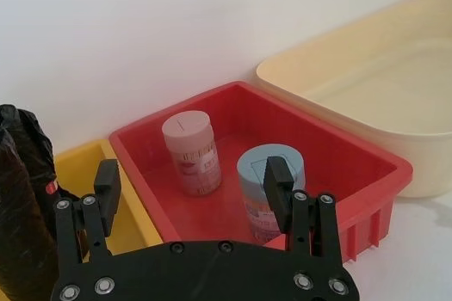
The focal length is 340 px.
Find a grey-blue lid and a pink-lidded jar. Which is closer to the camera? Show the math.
Grey-blue lid: at (250, 164), depth ≈ 26.6 cm
Pink-lidded jar: at (188, 131), depth ≈ 33.4 cm
Comparison: 26.6 < 33.4
Closer to the camera: grey-blue lid
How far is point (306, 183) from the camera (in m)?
0.340
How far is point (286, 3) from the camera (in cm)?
45.3
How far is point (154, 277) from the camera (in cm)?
10.5
